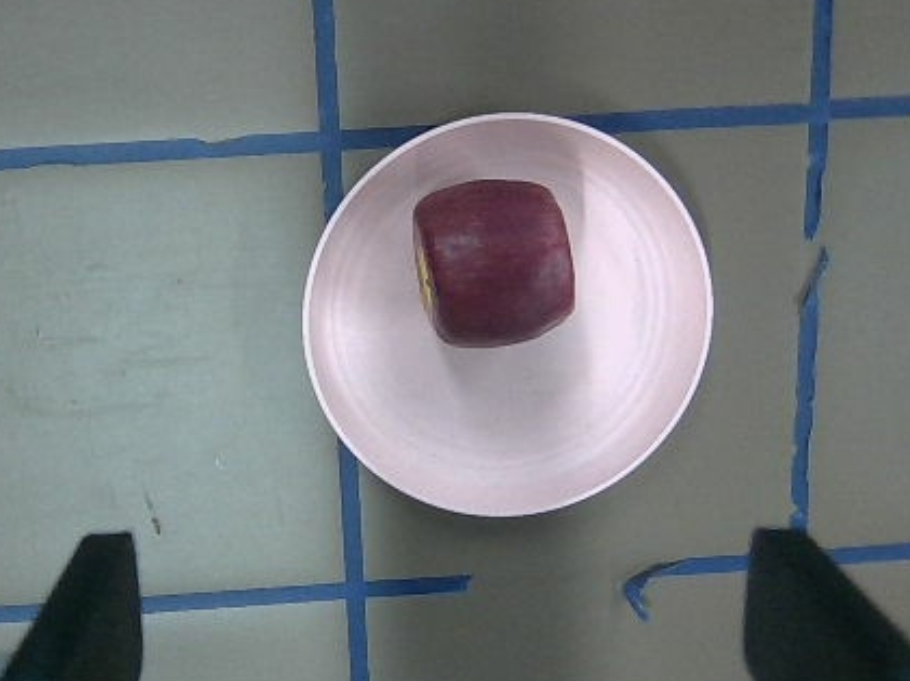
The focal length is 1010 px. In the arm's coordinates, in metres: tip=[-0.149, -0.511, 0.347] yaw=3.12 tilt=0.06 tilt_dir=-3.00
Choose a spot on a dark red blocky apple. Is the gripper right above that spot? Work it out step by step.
Dark red blocky apple: at (491, 260)
Spot straight below the gripper: (368, 253)
Error right in the image: about 0.050 m
Error up in the image: about 0.006 m
Image right, in the arm's axes = (cos(yaw), sin(yaw)) = (cos(3.12), sin(3.12)) = (-1.000, 0.022)
Image up, in the arm's axes = (-sin(yaw), cos(yaw)) = (-0.022, -1.000)
Move = error right * image right + error up * image up = 0.050 * (-1.000, 0.022) + 0.006 * (-0.022, -1.000) = (-0.050, -0.005) m
Goal = tip + move = (-0.149, -0.511) + (-0.050, -0.005) = (-0.199, -0.516) m
Length of the move = sqrt((-0.050)^2 + (-0.005)^2) = 0.050 m
Lined up (within 0.02 m)? 0.050 >= 0.02, so no
